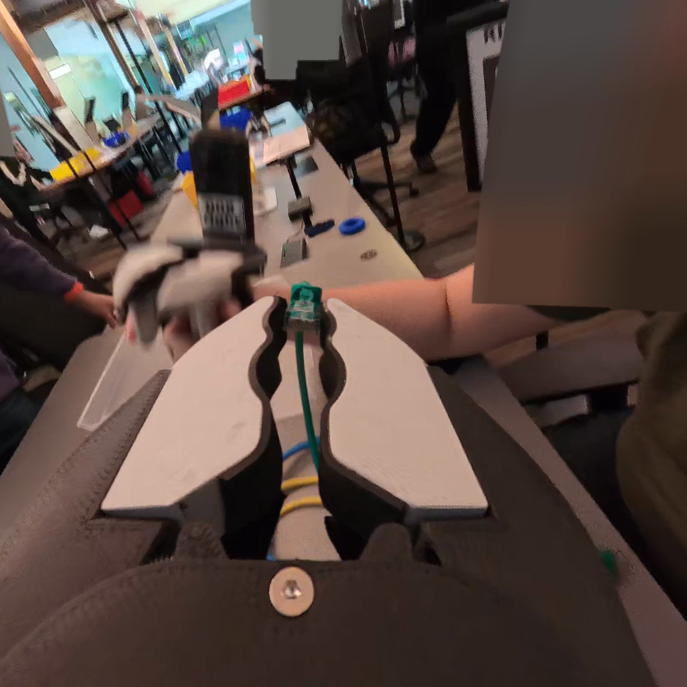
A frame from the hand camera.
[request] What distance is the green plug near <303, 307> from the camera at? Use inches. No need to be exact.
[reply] 5 in
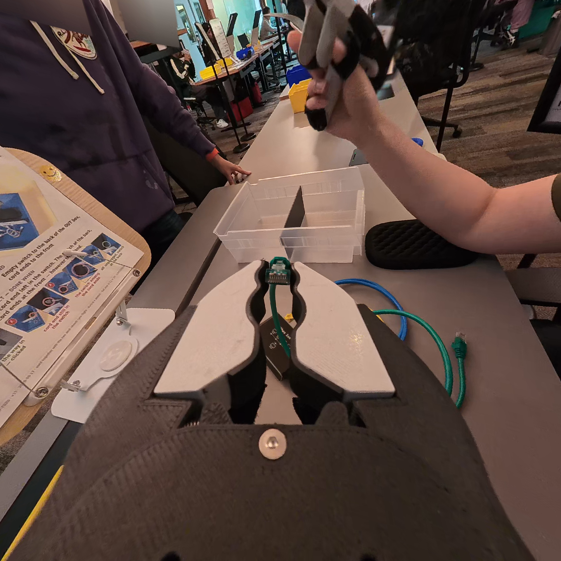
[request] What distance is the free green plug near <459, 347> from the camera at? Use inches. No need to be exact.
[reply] 12 in
